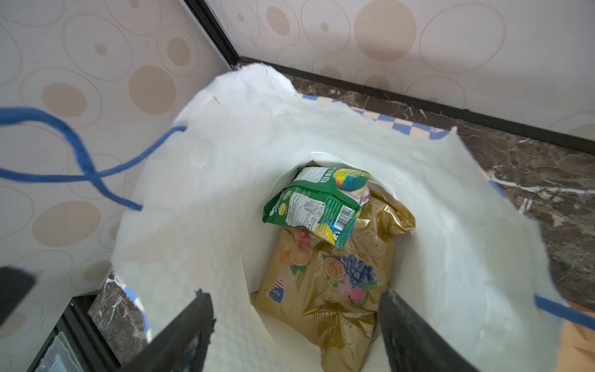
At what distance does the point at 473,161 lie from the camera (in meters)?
0.125

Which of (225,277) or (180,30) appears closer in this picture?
(225,277)

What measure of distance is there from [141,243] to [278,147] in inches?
7.44

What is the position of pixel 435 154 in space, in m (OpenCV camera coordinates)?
(0.101, -0.020, 0.152)

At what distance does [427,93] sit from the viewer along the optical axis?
406 mm

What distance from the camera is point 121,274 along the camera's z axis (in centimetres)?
15.7

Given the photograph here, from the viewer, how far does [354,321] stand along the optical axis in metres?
0.286

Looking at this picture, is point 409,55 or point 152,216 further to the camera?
point 409,55

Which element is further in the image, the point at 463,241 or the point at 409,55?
the point at 409,55

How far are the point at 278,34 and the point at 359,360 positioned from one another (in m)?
0.581

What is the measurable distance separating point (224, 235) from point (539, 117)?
1.718 ft

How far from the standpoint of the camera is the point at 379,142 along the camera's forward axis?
19.3 cm

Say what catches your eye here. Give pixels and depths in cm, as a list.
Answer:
- gold-brown foil bag (335, 283): 30.6 cm

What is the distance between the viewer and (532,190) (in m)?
0.308

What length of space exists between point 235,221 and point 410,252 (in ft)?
0.827

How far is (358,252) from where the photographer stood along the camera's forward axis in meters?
0.308

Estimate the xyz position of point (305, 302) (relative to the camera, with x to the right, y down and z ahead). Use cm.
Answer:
(1.1, 16.1, 30.1)

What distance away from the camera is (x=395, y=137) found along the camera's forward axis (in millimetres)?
166
